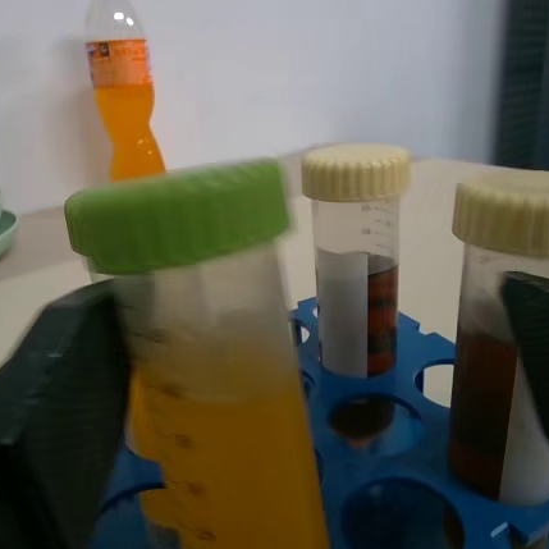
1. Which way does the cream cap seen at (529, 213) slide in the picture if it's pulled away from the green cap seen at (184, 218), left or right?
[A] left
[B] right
B
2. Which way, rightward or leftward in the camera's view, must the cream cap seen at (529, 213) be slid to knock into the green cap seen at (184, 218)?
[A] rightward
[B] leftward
B
